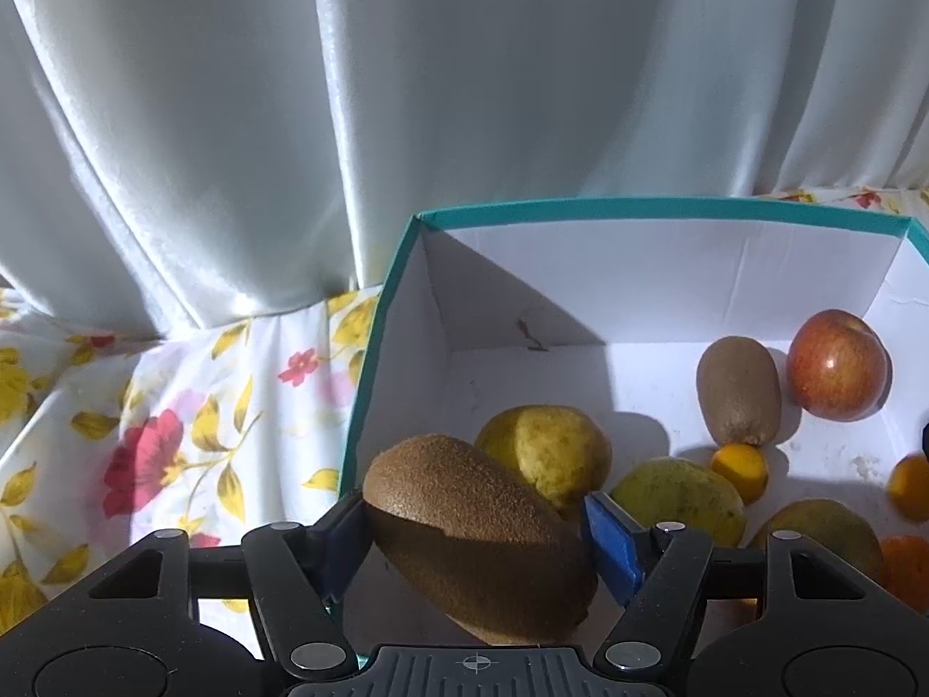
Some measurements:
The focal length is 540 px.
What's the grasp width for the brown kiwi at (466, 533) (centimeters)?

I'd estimate 3.7 cm.

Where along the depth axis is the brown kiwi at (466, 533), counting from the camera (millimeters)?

Looks like 118 mm.

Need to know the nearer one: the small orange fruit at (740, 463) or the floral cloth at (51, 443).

The small orange fruit is in front.

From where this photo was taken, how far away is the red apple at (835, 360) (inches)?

Somewhere near 9.1 in.

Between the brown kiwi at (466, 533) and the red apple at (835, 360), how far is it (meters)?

Approximately 0.224 m.

